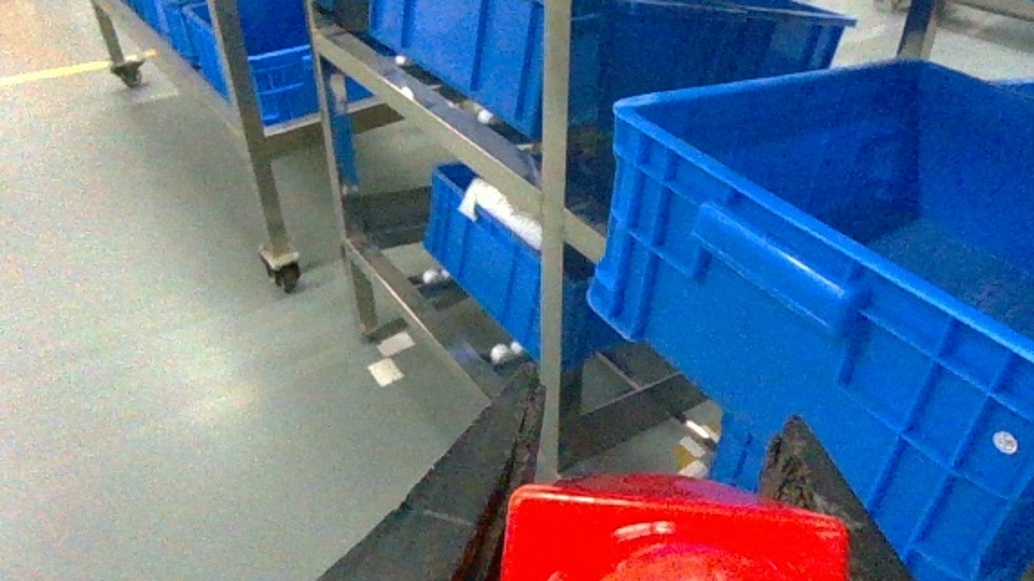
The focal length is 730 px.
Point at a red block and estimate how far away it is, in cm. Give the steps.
Position in the image: (673, 549)
Endpoints: (505, 543), (846, 543)
Apparent size = 846 - 505 = 341 px
Actual size ~ 3.1 cm
Distance = focal length * actual size / apparent size = 730 * 3.1 / 341 = 6.6 cm
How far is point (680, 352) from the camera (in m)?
0.497
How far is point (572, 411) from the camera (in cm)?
91.2
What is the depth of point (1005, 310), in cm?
63.8
